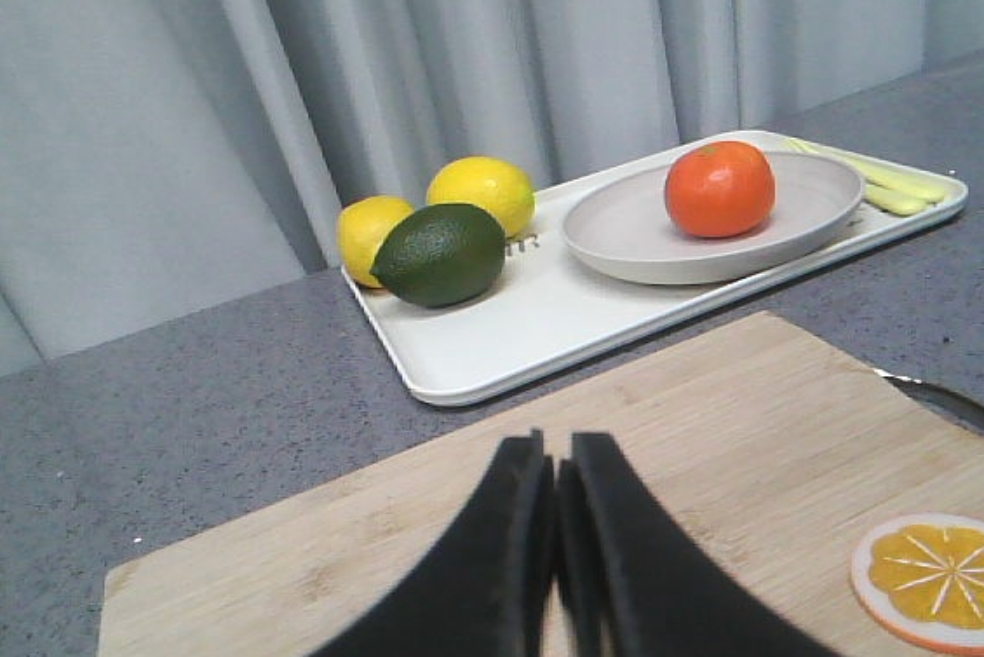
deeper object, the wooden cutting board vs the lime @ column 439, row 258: the lime
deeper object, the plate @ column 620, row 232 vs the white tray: the plate
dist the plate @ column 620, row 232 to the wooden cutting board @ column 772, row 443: 30 cm
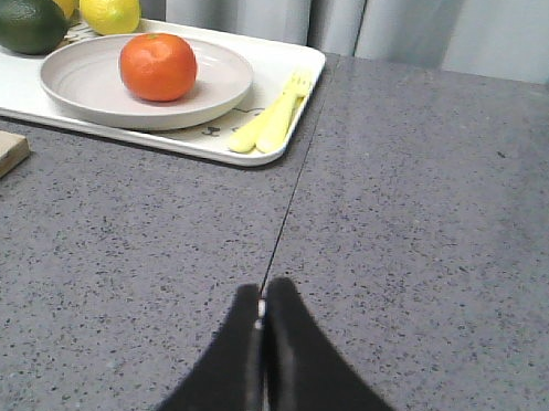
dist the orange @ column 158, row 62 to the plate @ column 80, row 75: 11 cm
